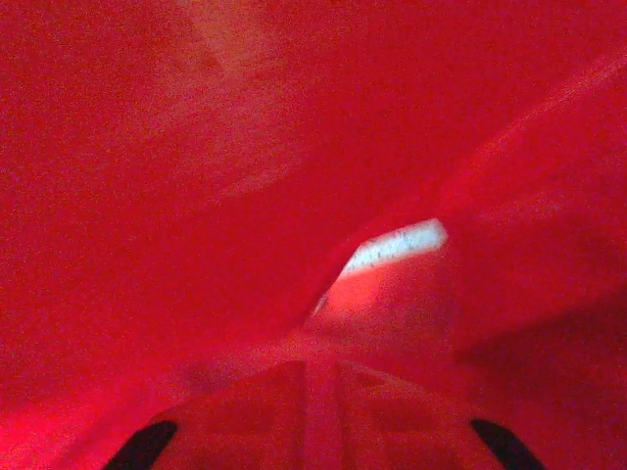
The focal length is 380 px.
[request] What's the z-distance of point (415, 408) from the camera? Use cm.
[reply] 7.0
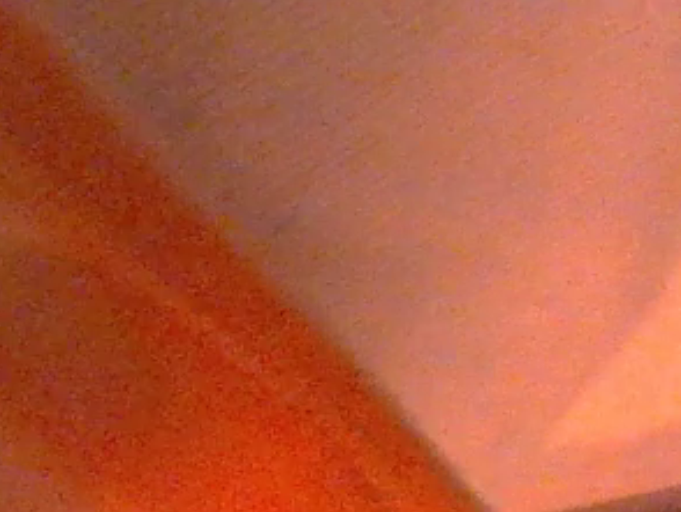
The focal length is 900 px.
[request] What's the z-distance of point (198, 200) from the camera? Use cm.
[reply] 10.4
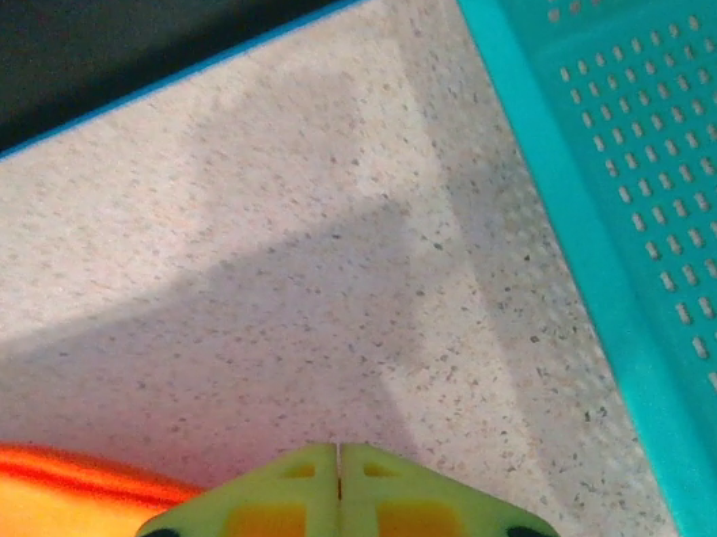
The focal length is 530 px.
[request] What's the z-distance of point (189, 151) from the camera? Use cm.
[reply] 35.6
